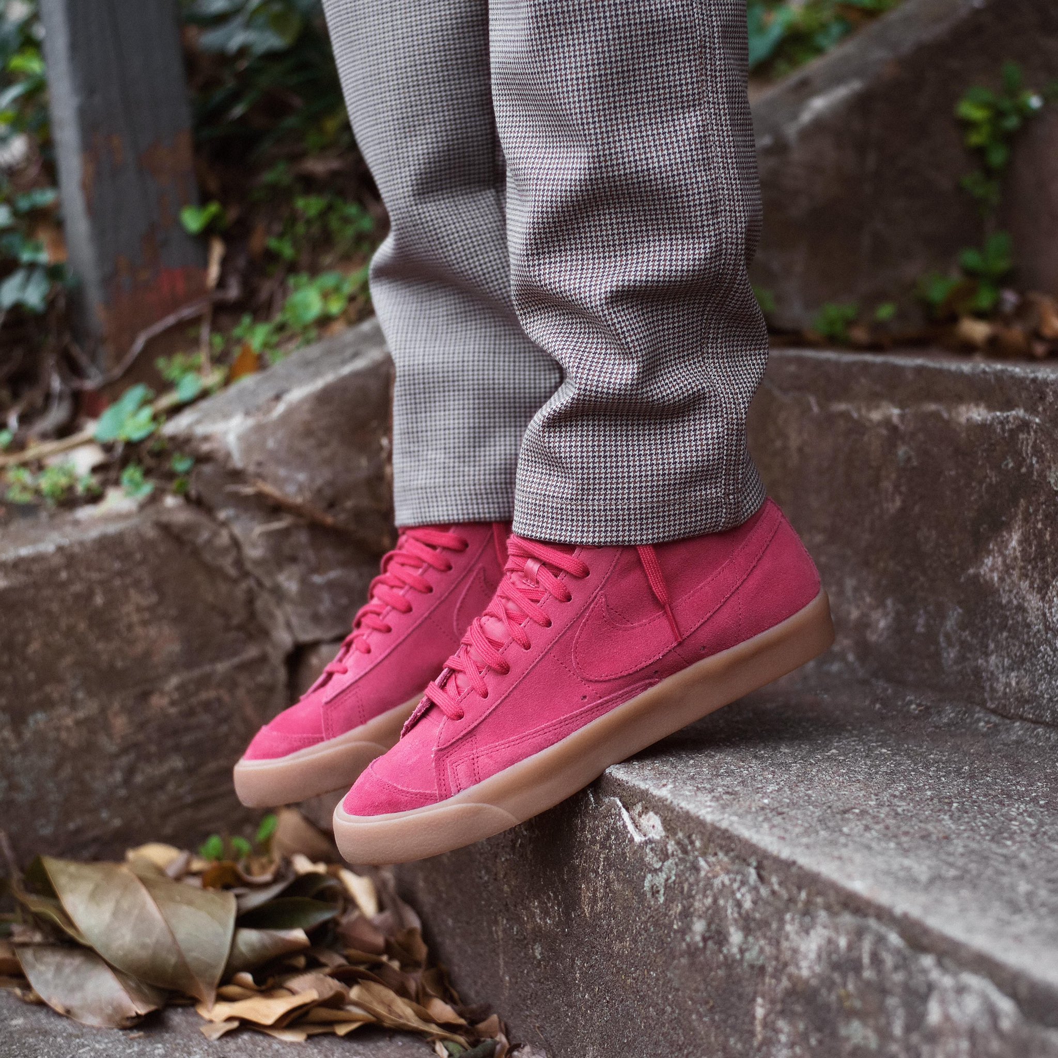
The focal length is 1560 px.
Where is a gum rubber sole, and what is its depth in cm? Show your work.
Position in the image: (584, 748)
Edges: (351, 862), (829, 625)
Size in the image = √((829 − 351)² + (862 − 625)²) = 534 px
Real size ≈ 27.0 cm
Distance = focal length × real size ÷ size in the image = 1560 × 27.0 ÷ 534 = 78.9 cm
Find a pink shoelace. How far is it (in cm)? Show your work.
Position in the image: (516, 616)
Edges: (404, 726), (650, 546)
Size in the image = √((650 − 404)² + (726 − 546)²) = 305 px
Real size ≈ 15.7 cm
Distance = focal length × real size ÷ size in the image = 1560 × 15.7 ÷ 305 = 80.3 cm
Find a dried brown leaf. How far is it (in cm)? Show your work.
Position in the image: (149, 922)
Edges: (46, 868), (226, 961)
Size in the image = √((226 − 46)² + (961 − 868)²) = 203 px
Real size ≈ 11.6 cm
Distance = focal length × real size ÷ size in the image = 1560 × 11.6 ÷ 203 = 89.1 cm
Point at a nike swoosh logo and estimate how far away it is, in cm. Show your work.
Position in the image: (655, 634)
Edges: (577, 670), (778, 528)
Size in the image = √((778 − 577)² + (670 − 528)²) = 246 px
Real size ≈ 12.6 cm
Distance = focal length × real size ÷ size in the image = 1560 × 12.6 ÷ 246 = 79.9 cm
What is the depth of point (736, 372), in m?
0.807
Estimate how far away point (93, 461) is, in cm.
117.5
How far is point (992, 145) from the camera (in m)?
1.232
